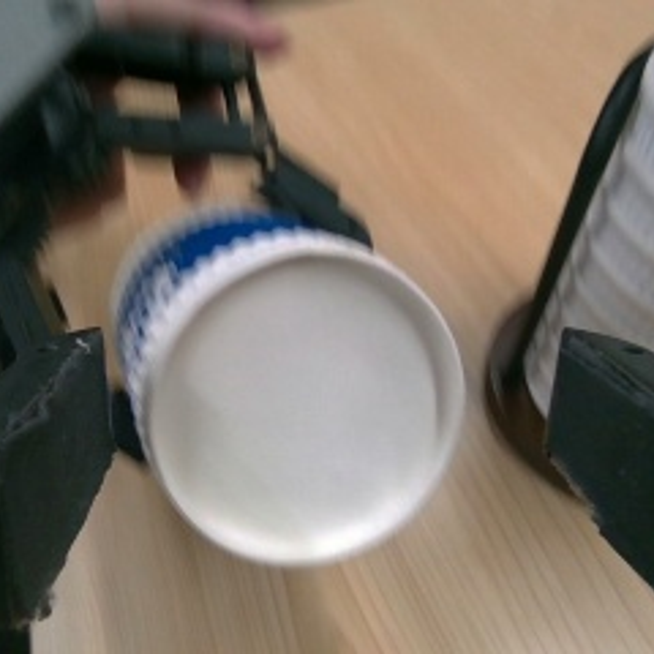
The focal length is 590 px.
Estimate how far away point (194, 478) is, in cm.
12.4
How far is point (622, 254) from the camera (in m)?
0.160
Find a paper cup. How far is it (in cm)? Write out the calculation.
Location: (292, 363)
Edges: (136, 421), (453, 341)
Apparent span = √((453 − 136)² + (421 − 341)²) = 327 px
Physical span ≈ 6.9 cm
Depth = focal length × physical span ÷ apparent span = 590 × 6.9 ÷ 327 = 12.4 cm
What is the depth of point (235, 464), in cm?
12.6
